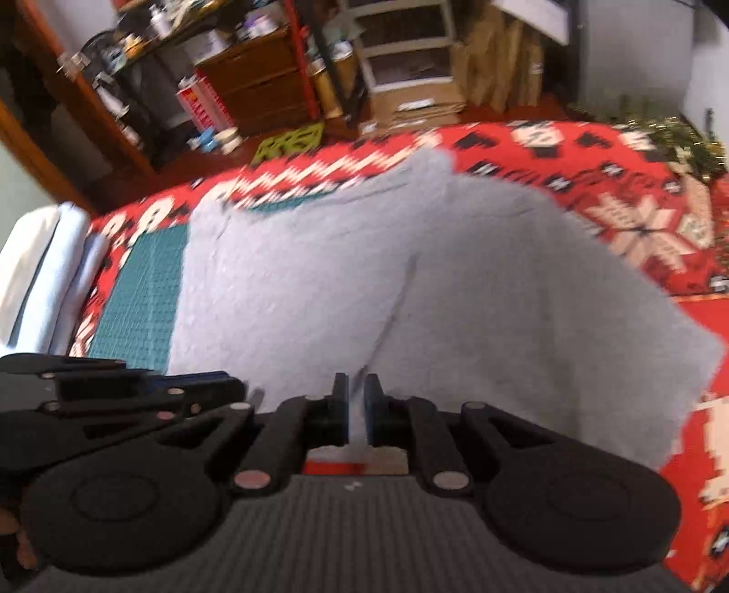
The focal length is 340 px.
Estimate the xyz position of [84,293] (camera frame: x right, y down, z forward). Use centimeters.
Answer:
(-37.9, -0.7, 37.2)

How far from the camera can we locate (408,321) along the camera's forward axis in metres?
0.21

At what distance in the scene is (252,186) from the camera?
37.4cm

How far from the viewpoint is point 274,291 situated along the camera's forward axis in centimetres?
25.6

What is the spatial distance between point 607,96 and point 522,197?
1242mm

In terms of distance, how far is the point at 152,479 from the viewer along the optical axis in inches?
1.98

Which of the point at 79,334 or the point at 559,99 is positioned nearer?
the point at 79,334

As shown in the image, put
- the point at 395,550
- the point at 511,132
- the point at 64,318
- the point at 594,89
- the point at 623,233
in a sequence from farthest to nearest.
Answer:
the point at 594,89, the point at 64,318, the point at 511,132, the point at 623,233, the point at 395,550

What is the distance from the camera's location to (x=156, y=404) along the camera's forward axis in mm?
110

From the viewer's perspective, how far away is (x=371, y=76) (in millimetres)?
1377

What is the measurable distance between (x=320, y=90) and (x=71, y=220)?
120.3 centimetres

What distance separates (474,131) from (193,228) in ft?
1.03

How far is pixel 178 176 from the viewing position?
5.307 feet

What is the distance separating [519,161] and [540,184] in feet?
0.12

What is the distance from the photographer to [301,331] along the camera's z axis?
23.4 cm

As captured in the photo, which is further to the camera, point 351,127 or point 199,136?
point 199,136

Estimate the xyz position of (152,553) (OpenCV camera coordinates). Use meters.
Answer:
(-0.032, 0.041, 0.036)
